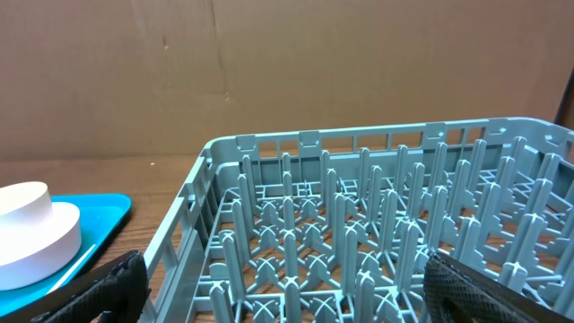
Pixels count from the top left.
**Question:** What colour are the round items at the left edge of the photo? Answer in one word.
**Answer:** White

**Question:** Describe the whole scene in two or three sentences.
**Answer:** A pale blue-grey rack with rows of upright pegs stands on a brown wooden surface, with nothing placed in it. To its left is a bright blue tray holding white round items. A plain brown panel stands behind them, and dark gripper fingers show at the bottom of the view.

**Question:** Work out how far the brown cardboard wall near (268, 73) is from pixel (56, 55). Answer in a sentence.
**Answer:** A straight line from the brown cardboard wall near (268, 73) to pixel (56, 55) would be 41.7cm long.

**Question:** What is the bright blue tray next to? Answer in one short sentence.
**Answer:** The bright blue tray is next to the rack with rows of upright pegs.

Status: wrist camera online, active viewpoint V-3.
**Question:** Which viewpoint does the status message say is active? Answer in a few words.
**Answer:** Viewpoint V-3

